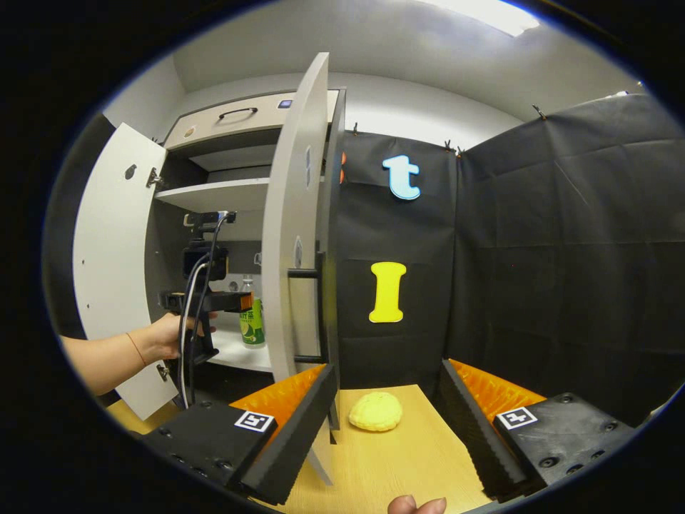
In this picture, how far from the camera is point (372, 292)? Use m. 1.03
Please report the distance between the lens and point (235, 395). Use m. 0.56
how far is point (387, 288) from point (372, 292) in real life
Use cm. 7
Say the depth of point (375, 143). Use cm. 110
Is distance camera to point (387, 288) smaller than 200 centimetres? yes
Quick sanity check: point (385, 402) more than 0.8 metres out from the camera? no
